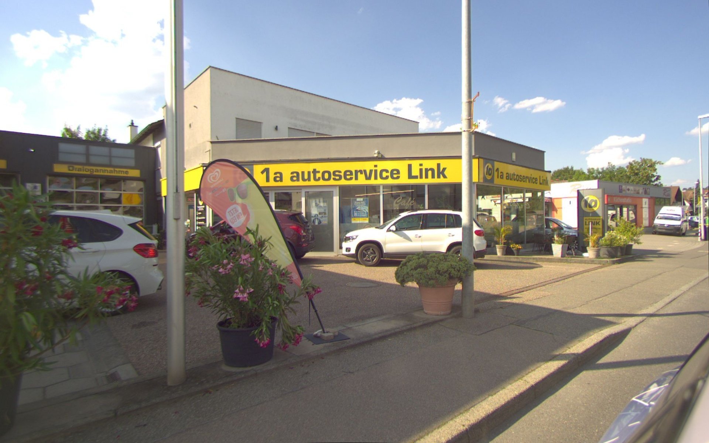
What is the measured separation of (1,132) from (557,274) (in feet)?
72.3

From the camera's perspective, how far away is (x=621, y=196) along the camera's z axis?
103 feet

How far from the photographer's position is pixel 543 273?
9512mm

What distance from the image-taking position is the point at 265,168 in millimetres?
13239

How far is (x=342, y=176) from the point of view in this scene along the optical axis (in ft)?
42.4

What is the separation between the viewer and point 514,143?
14.4 metres

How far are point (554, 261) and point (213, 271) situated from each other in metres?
10.5

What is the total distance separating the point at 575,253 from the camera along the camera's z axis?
1373cm

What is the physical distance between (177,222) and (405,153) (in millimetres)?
10752

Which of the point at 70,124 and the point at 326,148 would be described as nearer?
the point at 326,148

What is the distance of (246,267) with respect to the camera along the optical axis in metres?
10.3

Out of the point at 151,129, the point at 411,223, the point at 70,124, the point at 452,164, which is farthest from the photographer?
the point at 70,124

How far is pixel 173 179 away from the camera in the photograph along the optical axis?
2.86 metres

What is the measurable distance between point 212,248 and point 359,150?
10.3m

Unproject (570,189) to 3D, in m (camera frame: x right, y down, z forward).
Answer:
(20.87, -2.52, 34.70)

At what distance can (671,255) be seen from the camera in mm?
14067

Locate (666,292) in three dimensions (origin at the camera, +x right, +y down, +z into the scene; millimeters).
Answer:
(6028, 1386, 6975)

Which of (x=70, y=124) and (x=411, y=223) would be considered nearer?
(x=411, y=223)

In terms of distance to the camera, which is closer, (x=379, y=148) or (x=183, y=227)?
(x=183, y=227)

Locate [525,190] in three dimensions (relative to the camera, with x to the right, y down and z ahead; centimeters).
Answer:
(724, -107, 1509)

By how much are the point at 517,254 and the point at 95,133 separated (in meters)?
46.2

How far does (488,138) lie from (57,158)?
19103 mm

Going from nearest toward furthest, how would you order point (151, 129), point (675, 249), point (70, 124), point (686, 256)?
1. point (686, 256)
2. point (675, 249)
3. point (151, 129)
4. point (70, 124)
